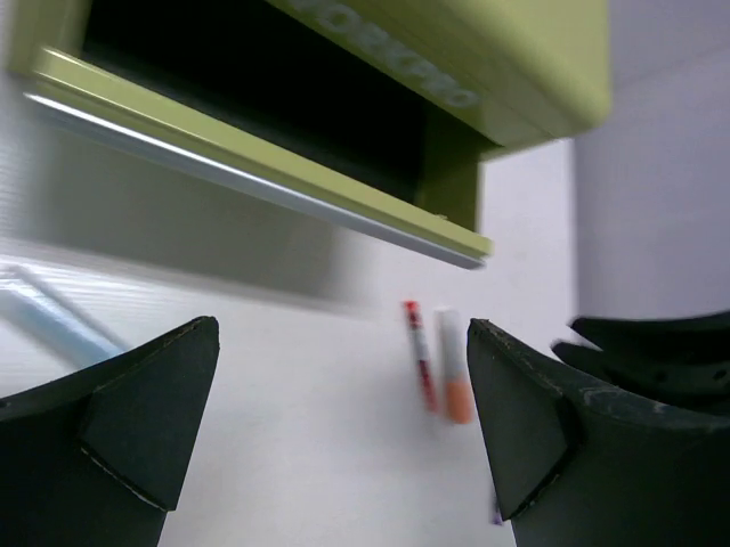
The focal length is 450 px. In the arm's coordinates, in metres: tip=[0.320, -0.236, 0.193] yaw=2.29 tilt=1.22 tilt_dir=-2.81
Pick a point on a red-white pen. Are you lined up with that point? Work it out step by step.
Red-white pen: at (412, 307)
Going straight down, the gripper lands at: (142, 338)
Error right in the image: about 0.243 m
Error up in the image: about 0.036 m
Image right, in the arm's axes = (cos(yaw), sin(yaw)) = (cos(2.29), sin(2.29)) = (-0.659, 0.752)
Image up, in the arm's axes = (-sin(yaw), cos(yaw)) = (-0.752, -0.659)
Move = error right * image right + error up * image up = 0.243 * (-0.659, 0.752) + 0.036 * (-0.752, -0.659) = (-0.187, 0.159) m
New position = tip + move = (0.320, -0.236) + (-0.187, 0.159) = (0.133, -0.077) m
Distance to move = sqrt((-0.187)^2 + 0.159^2) = 0.245 m
Lined up (within 0.02 m)? 0.245 >= 0.02, so no
